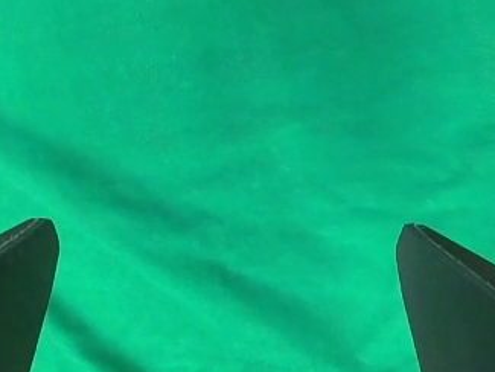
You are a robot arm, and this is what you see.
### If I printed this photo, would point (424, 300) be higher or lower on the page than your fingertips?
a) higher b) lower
b) lower

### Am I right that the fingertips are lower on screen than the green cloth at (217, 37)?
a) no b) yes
b) yes

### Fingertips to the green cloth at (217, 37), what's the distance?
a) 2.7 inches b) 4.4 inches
b) 4.4 inches

